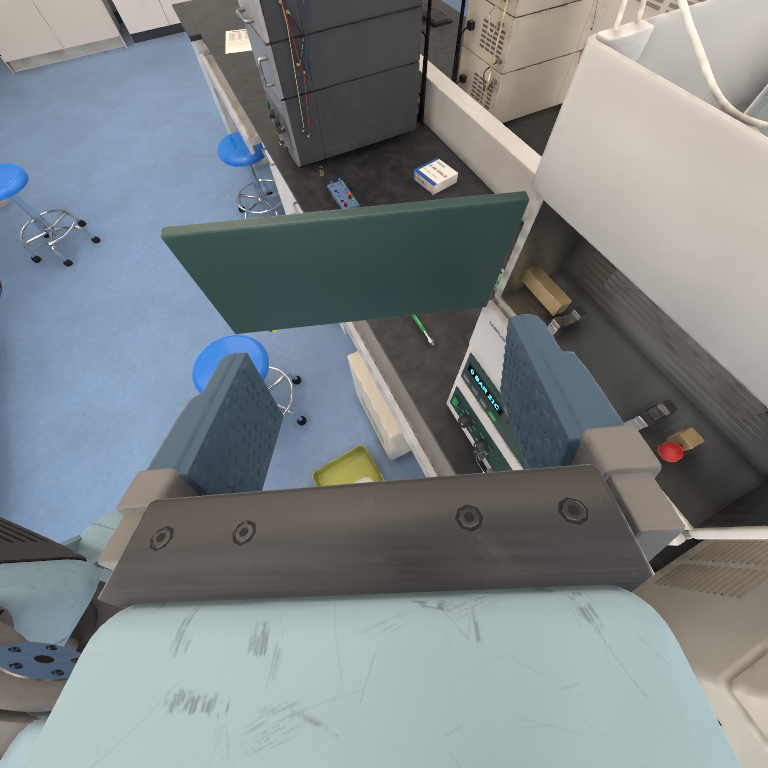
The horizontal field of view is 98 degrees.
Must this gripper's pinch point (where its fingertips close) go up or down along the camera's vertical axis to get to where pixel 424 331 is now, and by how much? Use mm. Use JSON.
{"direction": "up", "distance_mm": 162}

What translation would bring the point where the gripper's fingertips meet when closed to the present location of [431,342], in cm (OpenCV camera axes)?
(14.9, -12.4, 89.2)

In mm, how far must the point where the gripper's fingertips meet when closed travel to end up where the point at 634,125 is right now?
292

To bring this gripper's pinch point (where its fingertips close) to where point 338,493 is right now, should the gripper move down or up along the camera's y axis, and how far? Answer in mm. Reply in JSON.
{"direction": "down", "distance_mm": 27}

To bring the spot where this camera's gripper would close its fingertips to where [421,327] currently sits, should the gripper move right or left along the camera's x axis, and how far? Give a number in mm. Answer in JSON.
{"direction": "right", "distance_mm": 121}

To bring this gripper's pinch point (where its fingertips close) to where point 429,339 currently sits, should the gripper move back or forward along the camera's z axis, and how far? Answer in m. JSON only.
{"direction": "forward", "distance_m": 0.897}

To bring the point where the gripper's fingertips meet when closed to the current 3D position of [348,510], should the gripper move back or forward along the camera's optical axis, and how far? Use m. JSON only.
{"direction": "back", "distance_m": 0.067}

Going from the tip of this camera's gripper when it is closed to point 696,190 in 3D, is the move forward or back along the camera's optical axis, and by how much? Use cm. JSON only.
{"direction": "forward", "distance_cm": 9.9}

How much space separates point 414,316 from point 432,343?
115 millimetres

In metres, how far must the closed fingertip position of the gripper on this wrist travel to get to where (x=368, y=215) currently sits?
0.28

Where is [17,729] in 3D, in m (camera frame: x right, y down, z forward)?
(-0.250, 0.236, 0.225)

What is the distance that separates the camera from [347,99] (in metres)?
1.29

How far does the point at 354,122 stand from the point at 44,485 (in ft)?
7.57

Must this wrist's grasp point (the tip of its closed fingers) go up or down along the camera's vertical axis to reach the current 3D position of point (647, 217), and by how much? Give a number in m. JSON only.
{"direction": "up", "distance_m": 0.130}

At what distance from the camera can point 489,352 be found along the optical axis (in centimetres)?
58.6

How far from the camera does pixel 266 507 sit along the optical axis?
0.222 feet

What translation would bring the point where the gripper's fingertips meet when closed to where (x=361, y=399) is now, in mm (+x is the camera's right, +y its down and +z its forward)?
(-115, 85, 1574)

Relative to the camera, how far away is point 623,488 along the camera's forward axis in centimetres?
6.6

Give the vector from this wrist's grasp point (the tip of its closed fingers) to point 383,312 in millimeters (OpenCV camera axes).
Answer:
(1, -105, 373)
